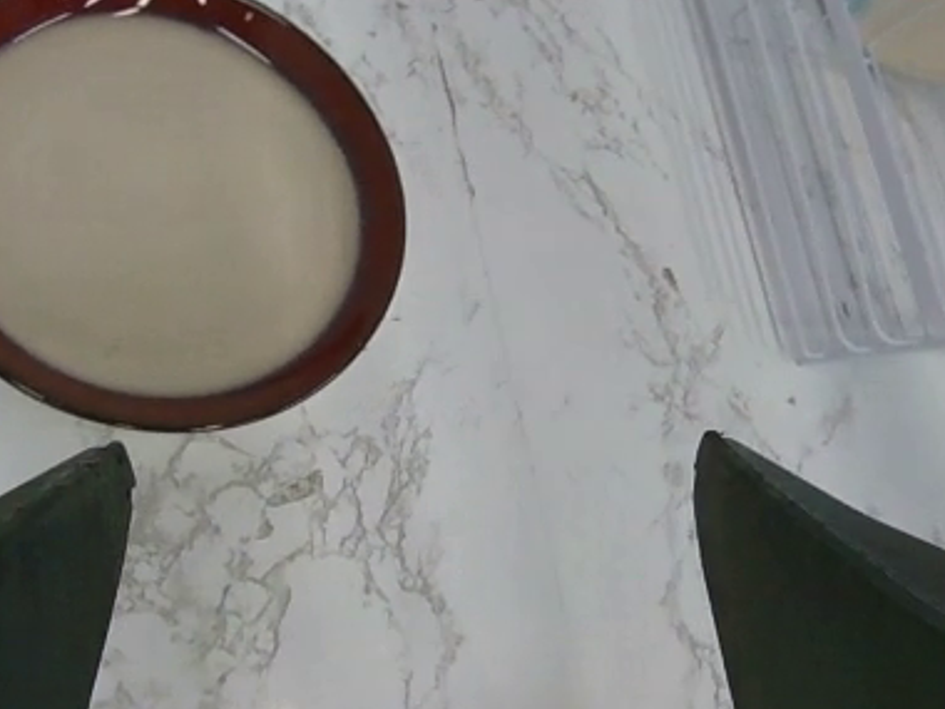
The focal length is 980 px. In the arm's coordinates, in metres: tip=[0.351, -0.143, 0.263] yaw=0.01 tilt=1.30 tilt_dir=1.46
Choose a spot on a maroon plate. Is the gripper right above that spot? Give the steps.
Maroon plate: pixel (147, 205)
Where the gripper would land: (146, 632)
Gap right in the picture ~ -0.020 m
Gap up in the picture ~ 0.162 m
Picture right, in the arm's axes = (cos(yaw), sin(yaw)) = (cos(0.01), sin(0.01)) = (1.000, 0.010)
Picture up, in the arm's axes = (-sin(yaw), cos(yaw)) = (-0.010, 1.000)
Move = gap right * picture right + gap up * picture up = -0.020 * (1.000, 0.010) + 0.162 * (-0.010, 1.000) = (-0.022, 0.162) m
Goal = tip + move = (0.351, -0.143) + (-0.022, 0.162) = (0.329, 0.019) m
Distance to move = sqrt((-0.022)**2 + 0.162**2) = 0.163 m
Lined up (within 0.02 m)? 0.163 >= 0.02, so no
